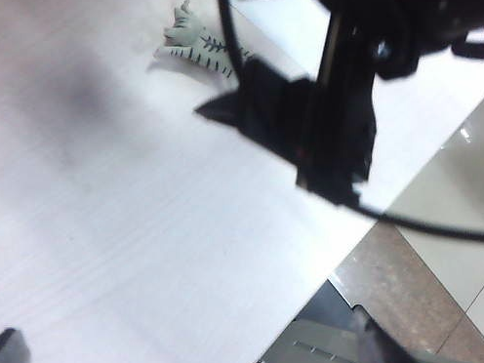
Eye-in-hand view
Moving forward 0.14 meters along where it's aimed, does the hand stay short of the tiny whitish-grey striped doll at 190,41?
Yep.
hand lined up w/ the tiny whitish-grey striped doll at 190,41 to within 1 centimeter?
Nope.
